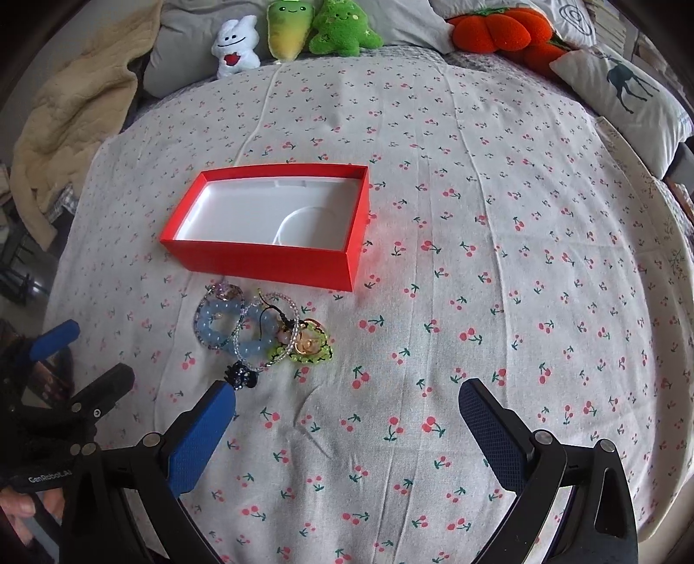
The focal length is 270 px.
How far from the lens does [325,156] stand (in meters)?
0.269

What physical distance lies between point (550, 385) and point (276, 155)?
37.4 centimetres

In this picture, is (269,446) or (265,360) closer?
(269,446)

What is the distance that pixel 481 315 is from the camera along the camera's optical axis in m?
0.196

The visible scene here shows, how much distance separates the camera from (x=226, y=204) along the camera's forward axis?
225mm

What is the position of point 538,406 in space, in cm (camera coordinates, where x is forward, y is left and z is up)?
(16.3, -15.2, -8.1)

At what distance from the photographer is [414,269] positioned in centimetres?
21.7

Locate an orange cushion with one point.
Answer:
(499, 30)

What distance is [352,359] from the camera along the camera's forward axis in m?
0.197

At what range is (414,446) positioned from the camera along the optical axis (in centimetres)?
16.3

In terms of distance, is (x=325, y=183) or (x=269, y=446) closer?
(x=269, y=446)

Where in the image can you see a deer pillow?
(625, 91)

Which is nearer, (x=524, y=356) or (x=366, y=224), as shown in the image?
(x=524, y=356)

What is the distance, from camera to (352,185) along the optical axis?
0.689ft

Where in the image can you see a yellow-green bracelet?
(310, 348)

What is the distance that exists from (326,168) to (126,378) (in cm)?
21.7

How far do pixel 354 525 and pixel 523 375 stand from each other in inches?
6.74

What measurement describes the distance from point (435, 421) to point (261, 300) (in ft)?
0.557

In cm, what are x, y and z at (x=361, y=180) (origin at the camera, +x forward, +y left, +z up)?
(19.3, -1.0, 9.8)

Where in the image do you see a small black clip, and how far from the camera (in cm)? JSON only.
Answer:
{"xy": [242, 377], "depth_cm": 19.0}

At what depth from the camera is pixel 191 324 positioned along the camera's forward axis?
0.724 ft
